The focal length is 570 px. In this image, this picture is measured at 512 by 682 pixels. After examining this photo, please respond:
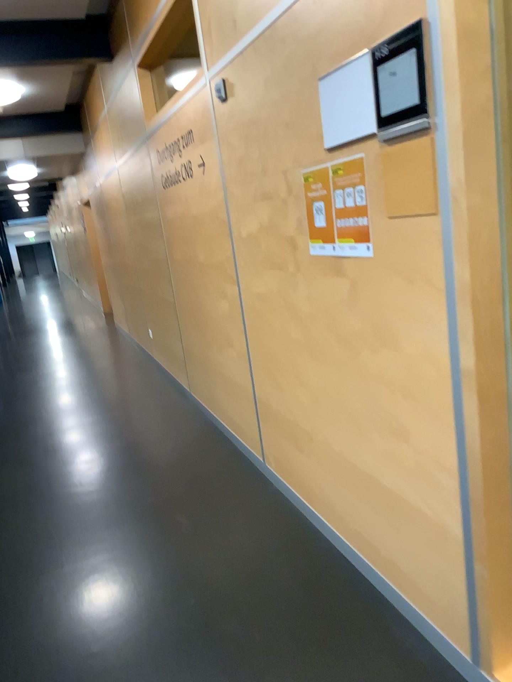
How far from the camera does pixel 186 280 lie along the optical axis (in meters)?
3.90

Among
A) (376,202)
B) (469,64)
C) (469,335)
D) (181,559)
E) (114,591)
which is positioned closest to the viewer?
(469,64)

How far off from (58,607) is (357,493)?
4.15 ft

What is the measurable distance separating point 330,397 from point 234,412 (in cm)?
136

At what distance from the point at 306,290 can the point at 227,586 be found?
3.95ft

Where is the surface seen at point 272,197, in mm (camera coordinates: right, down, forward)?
(69, -549, 2275)

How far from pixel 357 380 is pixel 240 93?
1332 mm

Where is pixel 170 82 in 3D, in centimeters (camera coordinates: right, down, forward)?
(-55, -165, 372)

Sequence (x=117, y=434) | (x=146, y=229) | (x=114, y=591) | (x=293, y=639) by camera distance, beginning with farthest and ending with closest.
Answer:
(x=146, y=229) > (x=117, y=434) > (x=114, y=591) > (x=293, y=639)

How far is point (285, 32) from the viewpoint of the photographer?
1.91 m

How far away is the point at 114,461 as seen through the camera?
3631 millimetres

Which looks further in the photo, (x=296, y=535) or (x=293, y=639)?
(x=296, y=535)

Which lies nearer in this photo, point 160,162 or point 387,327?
point 387,327

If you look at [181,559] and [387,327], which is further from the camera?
[181,559]

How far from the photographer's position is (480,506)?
146 centimetres

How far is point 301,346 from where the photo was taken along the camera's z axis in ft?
7.61

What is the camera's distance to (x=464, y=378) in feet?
4.61

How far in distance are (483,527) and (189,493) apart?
188 centimetres

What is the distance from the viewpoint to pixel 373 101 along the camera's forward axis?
4.93 ft

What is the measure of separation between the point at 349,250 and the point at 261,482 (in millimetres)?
1680

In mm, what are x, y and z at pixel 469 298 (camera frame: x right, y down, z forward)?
(510, -84, 1345)

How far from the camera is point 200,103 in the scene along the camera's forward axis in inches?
116

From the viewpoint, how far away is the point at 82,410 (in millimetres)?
4738
